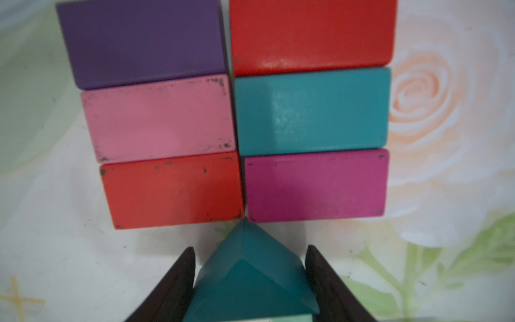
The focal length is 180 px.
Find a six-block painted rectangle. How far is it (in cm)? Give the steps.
Pixel: (158, 119)
Edges: (88, 129), (231, 111)
Size in pixels = sqrt((231 - 88)^2 + (129 - 111)^2) = 144 px
Physical size ≈ 6.2 cm
Depth = focal length * physical size / size in pixels = 180 * 6.2 / 144 = 7.8 cm
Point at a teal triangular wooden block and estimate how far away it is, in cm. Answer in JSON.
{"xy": [250, 278], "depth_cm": 7.0}
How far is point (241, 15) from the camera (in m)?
0.070
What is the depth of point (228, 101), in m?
0.075
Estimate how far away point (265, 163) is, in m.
0.079
